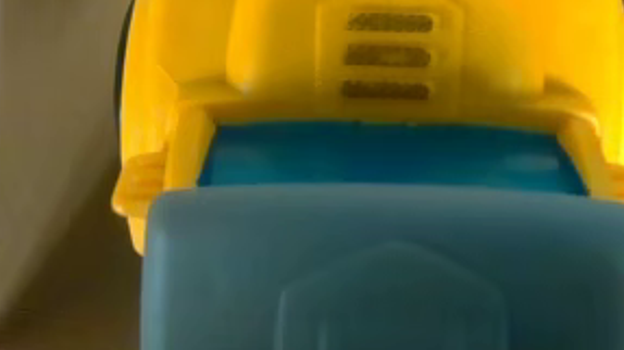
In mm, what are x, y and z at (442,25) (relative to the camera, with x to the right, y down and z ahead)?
(13, -15, 71)

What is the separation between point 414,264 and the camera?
5.9 centimetres

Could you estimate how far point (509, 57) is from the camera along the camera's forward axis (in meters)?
0.071

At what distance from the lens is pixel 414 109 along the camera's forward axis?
0.240ft

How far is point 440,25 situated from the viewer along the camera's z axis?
0.071m

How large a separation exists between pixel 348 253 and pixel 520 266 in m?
0.014

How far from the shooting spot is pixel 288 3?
0.072 m

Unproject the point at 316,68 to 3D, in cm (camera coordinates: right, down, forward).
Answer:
(0.1, -1.1, 7.3)

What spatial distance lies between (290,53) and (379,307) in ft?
0.093

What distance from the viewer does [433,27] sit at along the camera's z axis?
0.071 m

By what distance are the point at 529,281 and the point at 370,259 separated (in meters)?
0.013

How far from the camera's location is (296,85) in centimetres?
7.3

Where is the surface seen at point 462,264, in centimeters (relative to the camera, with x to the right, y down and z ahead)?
(1.3, 0.7, 5.9)

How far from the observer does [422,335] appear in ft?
0.195

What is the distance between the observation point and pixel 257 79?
0.074 m
